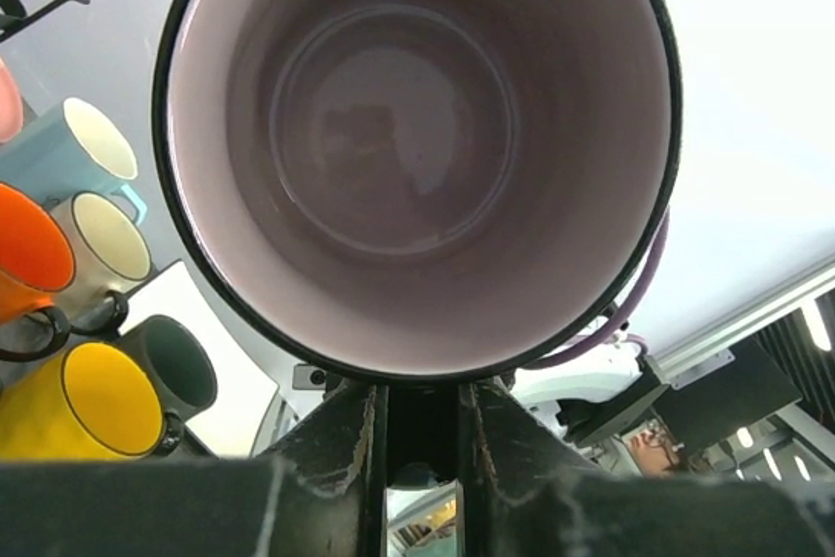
Q: How far is the yellow mug laterally from where the fingertips are? (in cm) Count right as positive.
A: -22.4
Q: Distance the end effector must still advance to draw even with the yellow mug? (in cm)
A: 10.2
